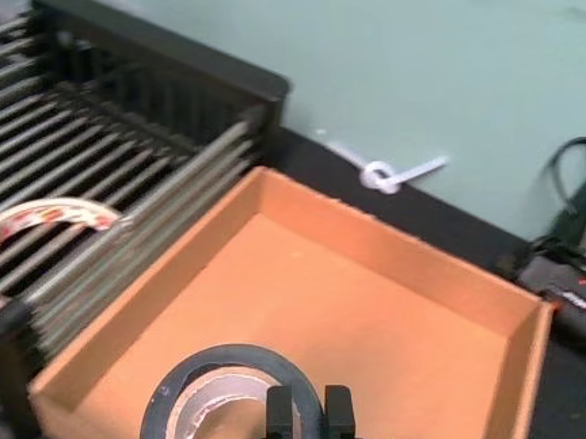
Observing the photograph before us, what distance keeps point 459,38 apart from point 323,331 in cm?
21.1

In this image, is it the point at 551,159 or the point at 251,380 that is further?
the point at 551,159

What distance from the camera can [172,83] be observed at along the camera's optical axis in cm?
37.2

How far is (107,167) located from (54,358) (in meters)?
0.180

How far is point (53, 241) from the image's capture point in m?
0.320

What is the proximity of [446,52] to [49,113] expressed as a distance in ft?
1.000

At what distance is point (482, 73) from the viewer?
36.0 cm

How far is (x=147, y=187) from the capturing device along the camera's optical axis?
38.1 centimetres

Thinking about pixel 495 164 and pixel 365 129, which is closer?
pixel 495 164

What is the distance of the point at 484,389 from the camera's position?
304 mm

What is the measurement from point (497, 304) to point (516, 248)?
9.1 cm

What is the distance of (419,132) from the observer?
16.06 inches

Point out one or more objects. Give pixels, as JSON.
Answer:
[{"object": "silver tape", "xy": [208, 428]}]

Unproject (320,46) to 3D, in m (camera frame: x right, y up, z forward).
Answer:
(0.021, 0.133, 0.415)

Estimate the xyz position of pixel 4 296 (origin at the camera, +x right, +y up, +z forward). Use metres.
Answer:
(-0.162, -0.043, 0.296)

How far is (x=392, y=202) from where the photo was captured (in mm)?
418

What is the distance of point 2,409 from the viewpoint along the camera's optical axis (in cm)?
21.0

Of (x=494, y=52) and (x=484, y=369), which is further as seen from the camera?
(x=494, y=52)
